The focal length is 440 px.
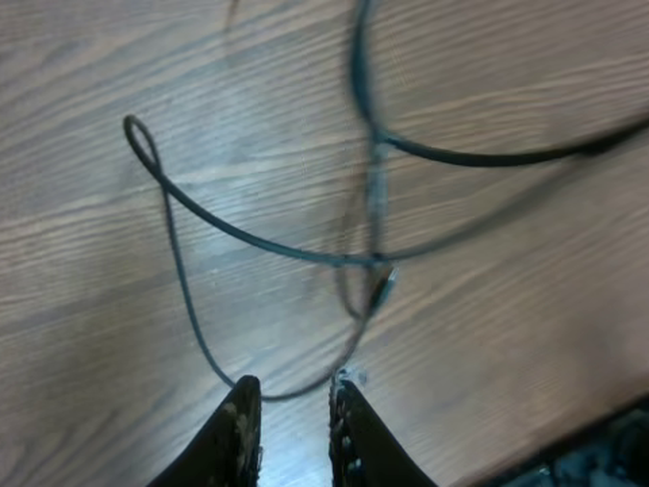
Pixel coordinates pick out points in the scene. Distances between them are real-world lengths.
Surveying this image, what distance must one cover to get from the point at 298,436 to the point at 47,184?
0.292 meters

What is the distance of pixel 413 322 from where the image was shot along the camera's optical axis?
419 mm

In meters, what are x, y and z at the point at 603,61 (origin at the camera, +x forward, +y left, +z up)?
(0.482, -0.299, 0.195)

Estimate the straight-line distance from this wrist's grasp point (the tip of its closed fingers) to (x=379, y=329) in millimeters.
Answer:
322

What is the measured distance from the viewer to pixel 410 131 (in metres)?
0.414

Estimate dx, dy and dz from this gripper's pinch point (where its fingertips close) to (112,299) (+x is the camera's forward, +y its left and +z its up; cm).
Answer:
(24.4, 16.2, -1.0)

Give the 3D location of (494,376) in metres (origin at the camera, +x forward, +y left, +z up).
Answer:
(0.448, -0.170, -0.134)

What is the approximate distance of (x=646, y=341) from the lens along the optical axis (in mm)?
509

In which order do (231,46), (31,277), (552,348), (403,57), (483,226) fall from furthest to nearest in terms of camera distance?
(552,348), (483,226), (403,57), (231,46), (31,277)

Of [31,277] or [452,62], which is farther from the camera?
[452,62]

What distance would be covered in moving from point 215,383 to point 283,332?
71 millimetres

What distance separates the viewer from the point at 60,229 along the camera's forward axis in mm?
326

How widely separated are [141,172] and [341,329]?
0.709ft

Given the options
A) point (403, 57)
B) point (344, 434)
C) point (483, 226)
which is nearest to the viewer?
point (344, 434)

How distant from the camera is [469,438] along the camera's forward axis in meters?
0.441

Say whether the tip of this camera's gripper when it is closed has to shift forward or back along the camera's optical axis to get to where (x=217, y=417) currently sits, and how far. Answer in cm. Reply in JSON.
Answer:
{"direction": "back", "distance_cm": 2.4}

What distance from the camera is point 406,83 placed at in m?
0.412

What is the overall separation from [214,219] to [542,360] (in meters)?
0.363

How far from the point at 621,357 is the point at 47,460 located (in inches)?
22.41

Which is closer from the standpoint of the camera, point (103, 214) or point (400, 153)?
point (103, 214)

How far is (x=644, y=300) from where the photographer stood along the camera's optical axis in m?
0.506

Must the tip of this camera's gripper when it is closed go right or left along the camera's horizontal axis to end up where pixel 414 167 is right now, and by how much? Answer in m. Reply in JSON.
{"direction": "right", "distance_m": 0.089}

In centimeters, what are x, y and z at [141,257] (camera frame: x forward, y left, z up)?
(34.4, 14.7, -1.1)

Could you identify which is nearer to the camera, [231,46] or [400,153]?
[231,46]

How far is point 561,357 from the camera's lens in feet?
1.553

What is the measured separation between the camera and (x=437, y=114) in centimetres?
42.2

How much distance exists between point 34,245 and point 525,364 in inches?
18.26
